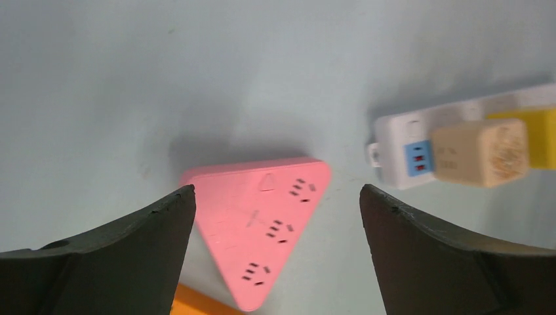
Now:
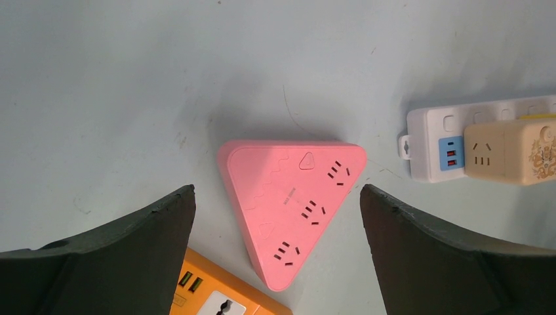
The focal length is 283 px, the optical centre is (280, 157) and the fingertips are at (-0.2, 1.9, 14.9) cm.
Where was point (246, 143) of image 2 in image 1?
[204, 171]
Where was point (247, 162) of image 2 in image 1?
[207, 190]
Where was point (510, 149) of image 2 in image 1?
[471, 153]
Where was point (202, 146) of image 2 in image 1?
[164, 175]
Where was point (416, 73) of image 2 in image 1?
[381, 80]
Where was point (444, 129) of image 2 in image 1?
[409, 135]
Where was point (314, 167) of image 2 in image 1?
[276, 187]
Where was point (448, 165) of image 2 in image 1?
[417, 170]
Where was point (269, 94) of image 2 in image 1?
[229, 116]
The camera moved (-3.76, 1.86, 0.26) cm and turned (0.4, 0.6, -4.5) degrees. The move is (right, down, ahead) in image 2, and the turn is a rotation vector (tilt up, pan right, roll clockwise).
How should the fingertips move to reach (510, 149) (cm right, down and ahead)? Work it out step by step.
In image 1: (471, 153)
Lens distortion: small
With the camera's turn undone = (471, 153) rotated by (-0.4, -0.6, 4.5) degrees = (466, 170)
Parallax in x = 466 - 510 = -44 px
Pixels from centre = 466 - 280 = 186 px
Depth = (focal length * move right - pixels from centre * move ahead) / parallax = (283 * (-3.76) - 186 * 0.26) / (-44) = (-1064.08 - 48.36) / (-44) = -1112.44 / (-44) = 25.3 cm
Right of the camera ~ 20.9 cm
Down from the camera ~ -0.8 cm
Offset = (right, down, depth) - fingertips = (20.9, -0.8, 25.3) - (-0.2, 1.9, 14.9) = (21.1, -2.7, 10.4) cm
Between the fingers? no
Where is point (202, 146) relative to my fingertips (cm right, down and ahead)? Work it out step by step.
In image 1: (164, 175)
Lens distortion: small
With the camera's turn undone = (164, 175) rotated by (-0.4, -0.6, 4.5) degrees = (159, 168)
Parallax in x = 159 - 202 = -43 px
Pixels from centre = 159 - 280 = -121 px
Depth = (focal length * move right - pixels from centre * move ahead) / parallax = (283 * (-3.76) - (-121) * 0.26) / (-43) = (-1064.08 - (-31.46)) / (-43) = -1032.62 / (-43) = 24.0 cm
Right of the camera = (x - centre x) * depth / focal length = (202 - 280) * 24.0 / 283 = -6.6 cm
Down from the camera = (y - centre y) * depth / focal length = (146 - 157) * 24.0 / 283 = -0.9 cm
Offset = (right, down, depth) - fingertips = (-6.6, -0.9, 24.0) - (-0.2, 1.9, 14.9) = (-6.4, -2.8, 9.1) cm
Between the fingers? no
